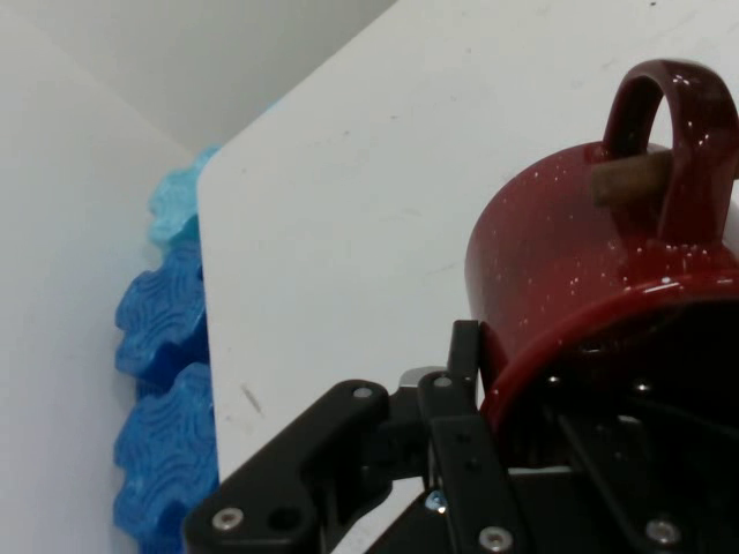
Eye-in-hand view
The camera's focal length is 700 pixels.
Which is nearer in depth, the spot at pixel (40, 491) or the red mug at (555, 254)?

The red mug at (555, 254)

If I'm looking through this camera, how far away is the spot at pixel (468, 74)? I need it in millimetres.

~487 mm

Give the depth of the spot at pixel (486, 50) relative to the camera. I need it in millimetres.

~489 mm

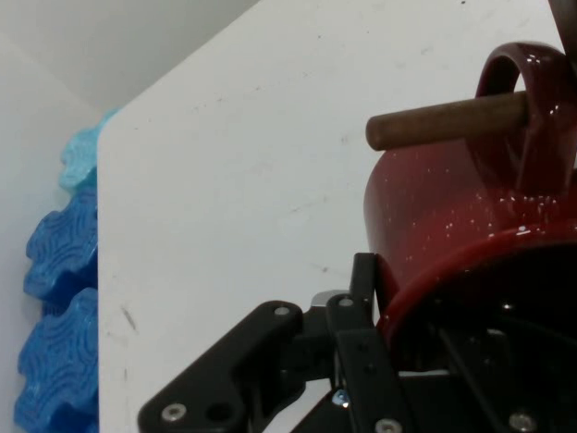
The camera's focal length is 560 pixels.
Which is nearer in depth, the wooden peg at (445, 121) or the spot at pixel (153, 43)?

The wooden peg at (445, 121)

If I'm looking through this camera, how far away is the spot at pixel (425, 225)? I need it in millimetres.

~163 mm

Give the depth of the spot at pixel (564, 133) relative to the camera. I need it in millimetres.

~134 mm

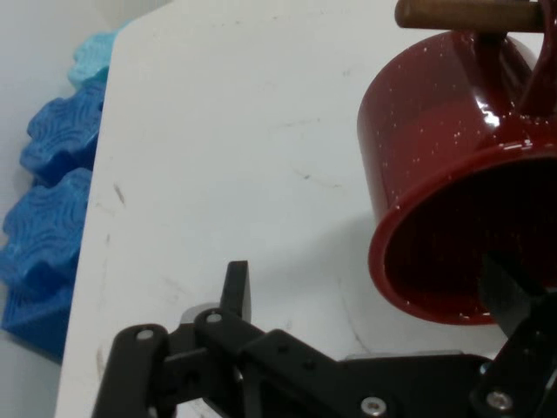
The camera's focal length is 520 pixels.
Which is nearer in depth, the wooden peg at (466, 13) or the spot at pixel (91, 382)?

The wooden peg at (466, 13)

If I'm looking through this camera, how far away is the red mug at (435, 148)? I need it in millimetres.

~181 mm

Give the depth of the spot at pixel (89, 60) relative to the camera. I need it in millimetres.

~714 mm

